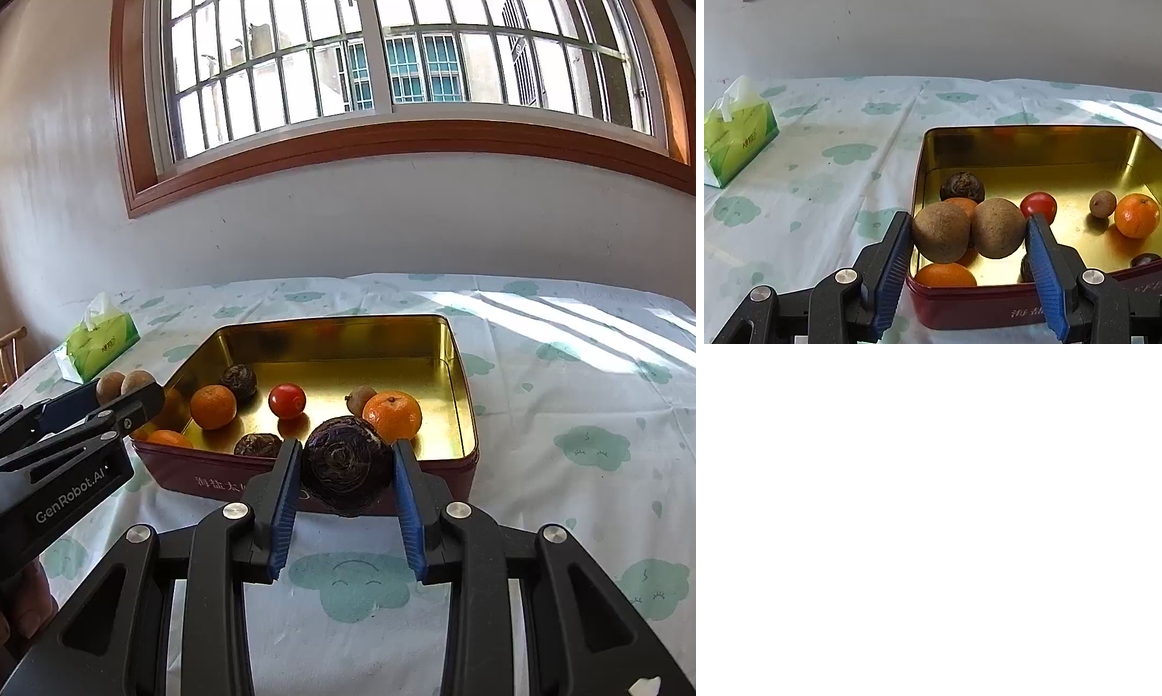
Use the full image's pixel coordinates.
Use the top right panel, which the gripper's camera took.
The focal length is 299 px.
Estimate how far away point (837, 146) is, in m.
0.346
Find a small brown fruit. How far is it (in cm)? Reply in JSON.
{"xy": [1103, 204], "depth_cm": 23.6}
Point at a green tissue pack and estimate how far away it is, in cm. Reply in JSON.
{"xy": [727, 134], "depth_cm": 27.6}
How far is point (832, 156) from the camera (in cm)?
32.8
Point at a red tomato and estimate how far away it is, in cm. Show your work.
Location: (1038, 205)
Edges: (1021, 202), (1056, 210)
Span in the image = sqrt((1056 - 1021)^2 + (210 - 202)^2) = 36 px
Physical span: about 3.0 cm
Distance = focal length * physical span / span in the image = 299 * 3.0 / 36 = 24.9 cm
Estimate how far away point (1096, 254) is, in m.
0.213
